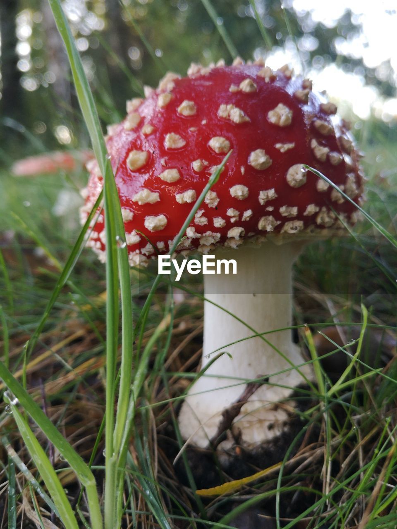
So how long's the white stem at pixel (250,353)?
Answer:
8.3 cm
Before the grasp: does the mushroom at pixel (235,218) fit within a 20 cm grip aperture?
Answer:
Yes
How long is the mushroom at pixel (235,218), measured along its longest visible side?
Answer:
12.8 cm
